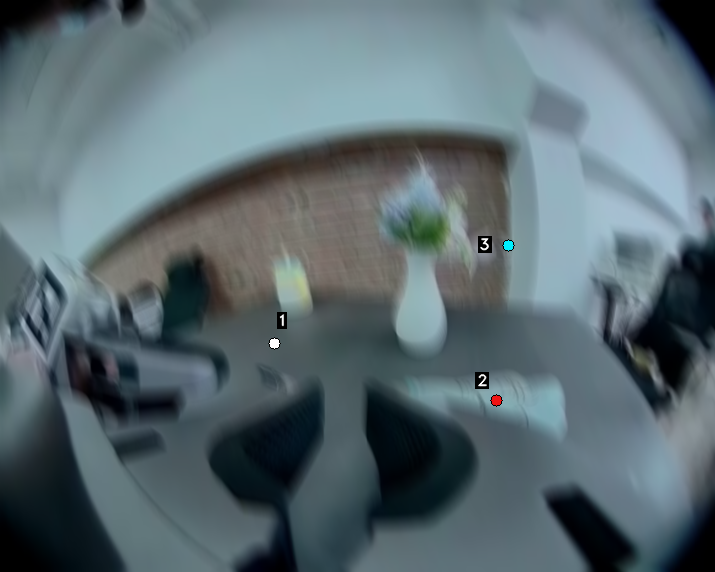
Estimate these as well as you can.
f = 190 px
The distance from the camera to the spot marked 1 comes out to 0.428 m.
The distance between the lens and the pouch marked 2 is 0.151 m.
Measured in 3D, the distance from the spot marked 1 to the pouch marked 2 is 0.451 m.
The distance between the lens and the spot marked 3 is 0.866 m.
